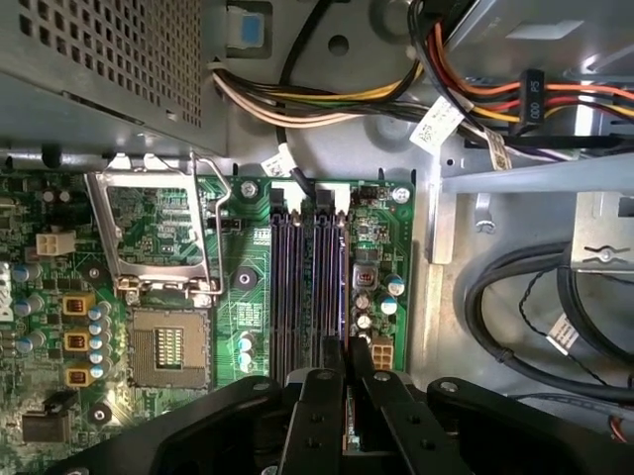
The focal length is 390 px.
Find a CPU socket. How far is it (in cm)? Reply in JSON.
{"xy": [163, 346], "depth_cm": 19.5}
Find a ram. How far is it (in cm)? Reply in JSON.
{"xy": [344, 298], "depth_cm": 17.9}
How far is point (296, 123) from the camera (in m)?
0.18
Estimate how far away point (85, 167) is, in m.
0.19
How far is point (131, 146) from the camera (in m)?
0.14
